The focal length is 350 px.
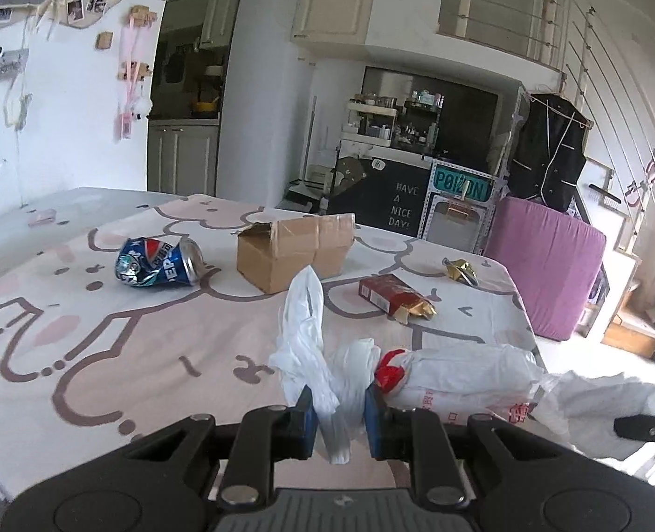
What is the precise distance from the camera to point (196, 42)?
6.914ft

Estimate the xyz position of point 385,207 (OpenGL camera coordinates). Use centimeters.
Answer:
(37.4, 38.9, -223.6)

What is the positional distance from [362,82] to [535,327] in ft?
6.791

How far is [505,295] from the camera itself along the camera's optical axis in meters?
0.517

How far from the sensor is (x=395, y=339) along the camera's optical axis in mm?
367

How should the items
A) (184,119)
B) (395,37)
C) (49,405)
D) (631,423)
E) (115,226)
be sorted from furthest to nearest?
(184,119), (395,37), (115,226), (49,405), (631,423)

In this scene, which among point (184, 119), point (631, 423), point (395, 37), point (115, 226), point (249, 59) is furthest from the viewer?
point (184, 119)

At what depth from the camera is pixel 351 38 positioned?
5.921ft

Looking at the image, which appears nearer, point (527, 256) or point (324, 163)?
point (527, 256)

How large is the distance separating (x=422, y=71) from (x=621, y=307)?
2.363 metres

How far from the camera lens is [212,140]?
234.1 centimetres

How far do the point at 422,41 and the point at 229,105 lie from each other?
133.7 cm

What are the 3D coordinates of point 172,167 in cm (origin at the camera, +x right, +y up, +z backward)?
(-122.5, 81.6, -250.7)

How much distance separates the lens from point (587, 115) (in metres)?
1.539

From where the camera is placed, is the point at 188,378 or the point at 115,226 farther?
the point at 115,226

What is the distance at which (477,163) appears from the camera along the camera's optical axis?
210.4cm

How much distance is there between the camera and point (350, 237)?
471mm

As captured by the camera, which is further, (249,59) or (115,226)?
(249,59)

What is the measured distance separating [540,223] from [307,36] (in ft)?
5.903

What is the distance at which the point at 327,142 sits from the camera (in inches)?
100.35

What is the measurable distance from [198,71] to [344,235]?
8.606 ft

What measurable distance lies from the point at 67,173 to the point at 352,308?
1.080 meters

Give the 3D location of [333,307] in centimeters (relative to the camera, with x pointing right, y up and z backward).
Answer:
(0.7, -5.0, -41.4)
